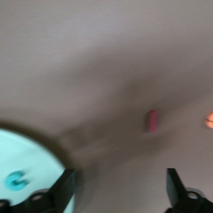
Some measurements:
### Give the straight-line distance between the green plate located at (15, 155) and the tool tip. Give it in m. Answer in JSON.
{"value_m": 0.139}

